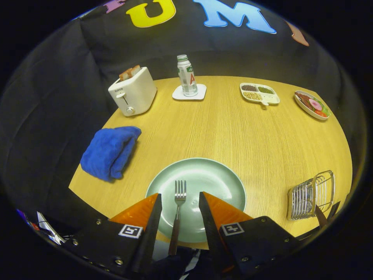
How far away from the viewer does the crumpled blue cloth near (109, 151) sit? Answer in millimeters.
about 289 millimetres
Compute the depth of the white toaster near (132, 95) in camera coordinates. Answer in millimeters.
about 413 millimetres
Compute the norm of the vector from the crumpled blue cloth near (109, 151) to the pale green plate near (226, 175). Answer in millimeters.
about 293 millimetres
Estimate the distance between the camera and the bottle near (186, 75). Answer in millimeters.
about 447 millimetres
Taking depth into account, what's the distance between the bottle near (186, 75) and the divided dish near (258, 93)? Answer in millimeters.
about 315 millimetres
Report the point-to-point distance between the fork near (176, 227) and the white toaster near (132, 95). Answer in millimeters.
about 479 millimetres
